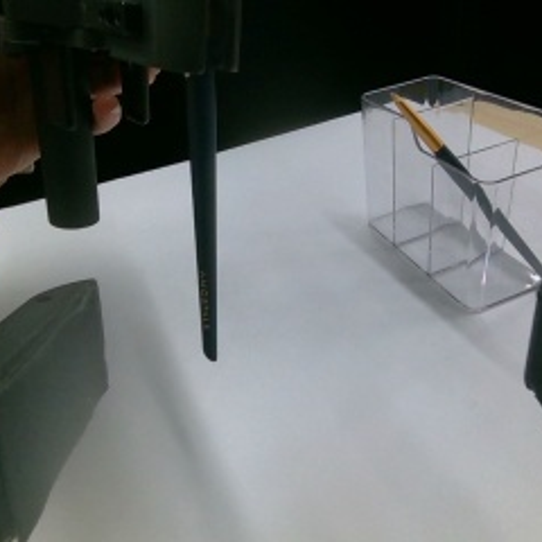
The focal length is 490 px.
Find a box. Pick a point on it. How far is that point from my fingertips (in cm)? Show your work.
Where the fingertips would meet: pixel (311, 298), depth ≈ 11.2 cm
Box: pixel (468, 215), depth ≈ 26.0 cm
Ahead = object depth - fingertip depth = 26.0 - 11.2 = 14.8 cm
Right of the fingertips ≈ 9.5 cm
Down from the fingertips ≈ -3.5 cm
Total distance = √(ahead² + right² + down²) = √(14.8² + 9.5² + (-3.5)²) = 17.9 cm
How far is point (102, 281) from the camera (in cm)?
37.5
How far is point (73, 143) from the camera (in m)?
0.21
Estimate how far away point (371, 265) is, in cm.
34.0
